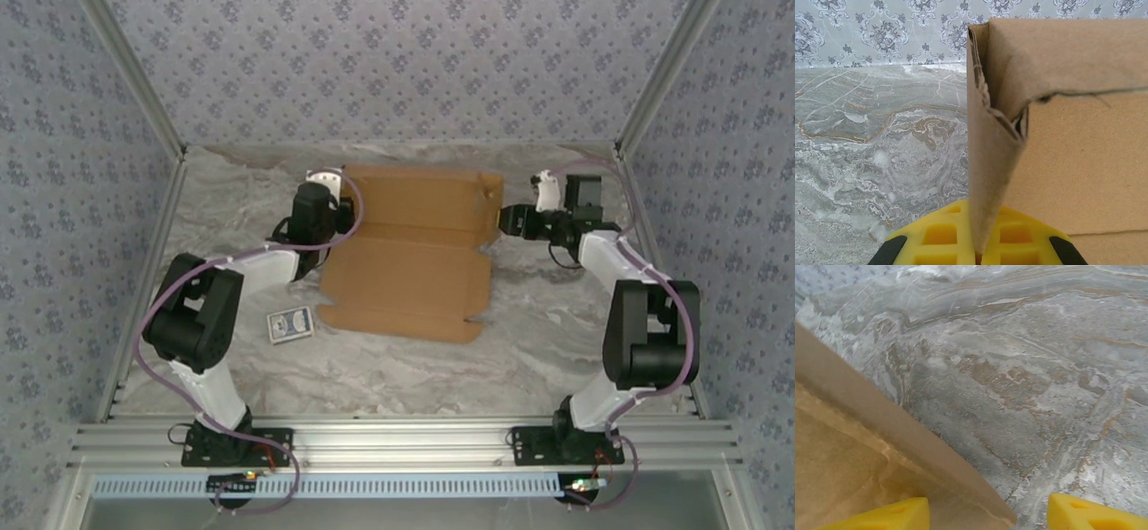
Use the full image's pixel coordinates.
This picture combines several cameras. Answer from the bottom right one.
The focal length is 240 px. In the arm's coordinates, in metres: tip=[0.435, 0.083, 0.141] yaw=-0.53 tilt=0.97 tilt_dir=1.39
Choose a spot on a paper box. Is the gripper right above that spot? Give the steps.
Paper box: pixel (846, 470)
Where the gripper would land: (1057, 517)
Error right in the picture ≈ -0.037 m
Error up in the picture ≈ 0.011 m
Picture right, in the arm's axes = (cos(yaw), sin(yaw)) = (cos(-0.53), sin(-0.53)) = (0.863, -0.506)
Picture up, in the arm's axes = (-sin(yaw), cos(yaw)) = (0.506, 0.863)
Move = error right × picture right + error up × picture up = -0.037 × (0.863, -0.506) + 0.011 × (0.506, 0.863) = (-0.026, 0.028) m
Target = tip + move = (0.435, 0.083) + (-0.026, 0.028) = (0.409, 0.111) m
Length of the move = √((-0.026)² + 0.028²) = 0.038 m
Lined up (within 0.02 m)? 0.038 ≥ 0.02, so no
